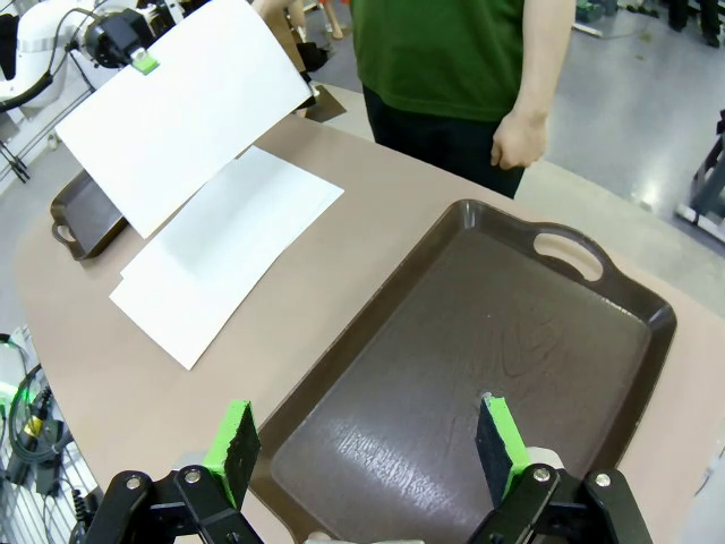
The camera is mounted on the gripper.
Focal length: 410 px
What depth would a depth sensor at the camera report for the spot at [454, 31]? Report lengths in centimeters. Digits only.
49.5
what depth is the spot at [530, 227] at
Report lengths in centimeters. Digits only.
42.7
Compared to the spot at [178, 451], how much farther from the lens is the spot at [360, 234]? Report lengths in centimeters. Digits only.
10.7
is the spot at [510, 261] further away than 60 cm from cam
No.
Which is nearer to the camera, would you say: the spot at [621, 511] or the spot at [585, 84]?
spot at [621, 511]
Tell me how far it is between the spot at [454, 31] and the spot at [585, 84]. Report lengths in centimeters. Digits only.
211.8
